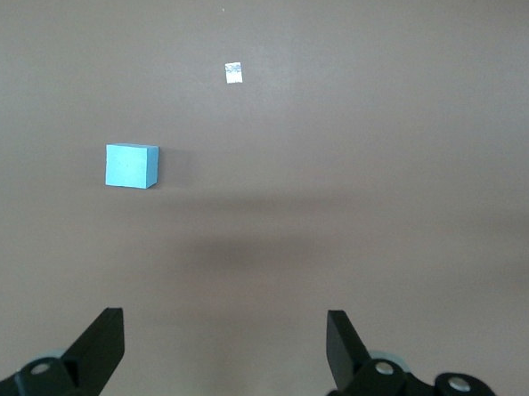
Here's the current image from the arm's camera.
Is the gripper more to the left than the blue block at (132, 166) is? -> no
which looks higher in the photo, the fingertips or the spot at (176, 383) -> the fingertips
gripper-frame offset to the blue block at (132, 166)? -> 6.3 inches left; 2.4 inches up; 13.6 inches forward
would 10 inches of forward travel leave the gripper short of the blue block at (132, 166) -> yes
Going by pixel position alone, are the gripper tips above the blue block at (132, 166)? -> no
